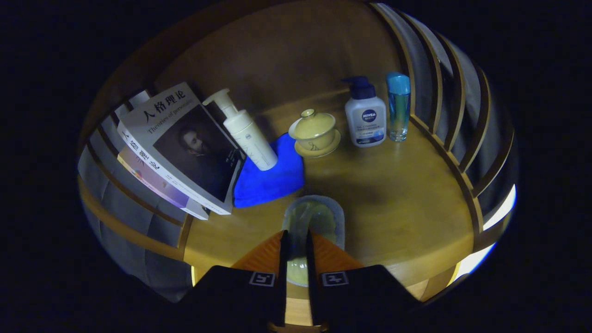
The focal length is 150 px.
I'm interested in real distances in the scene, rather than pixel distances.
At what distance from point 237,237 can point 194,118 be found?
0.250m

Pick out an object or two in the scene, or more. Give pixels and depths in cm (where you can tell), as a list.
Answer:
- saucer (318, 153): 25.8 cm
- blue cloth (273, 180): 24.1 cm
- wooden countertop (397, 203): 16.8 cm
- dark pump (362, 90): 16.4 cm
- white pump bottle (246, 133): 21.3 cm
- clear blue bottle (398, 108)

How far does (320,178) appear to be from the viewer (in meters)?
0.242

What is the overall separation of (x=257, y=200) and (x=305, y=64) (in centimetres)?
28.3

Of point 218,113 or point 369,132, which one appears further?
point 218,113

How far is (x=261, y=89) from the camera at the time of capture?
0.792 ft

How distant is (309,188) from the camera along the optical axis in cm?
23.7

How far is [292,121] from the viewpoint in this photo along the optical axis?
30.3cm

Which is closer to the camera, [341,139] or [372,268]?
[372,268]

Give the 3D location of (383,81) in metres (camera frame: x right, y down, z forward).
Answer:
(0.160, -0.201, 0.205)

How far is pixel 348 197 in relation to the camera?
0.203 m

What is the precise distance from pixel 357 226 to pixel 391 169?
114mm

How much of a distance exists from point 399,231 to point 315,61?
32.2cm

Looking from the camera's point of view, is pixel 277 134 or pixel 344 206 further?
pixel 277 134

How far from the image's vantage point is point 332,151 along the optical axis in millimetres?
266

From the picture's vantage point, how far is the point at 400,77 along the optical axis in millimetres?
129

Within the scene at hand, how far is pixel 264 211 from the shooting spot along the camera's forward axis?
235mm

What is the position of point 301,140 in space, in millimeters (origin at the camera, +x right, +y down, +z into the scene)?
(3, -59, 239)
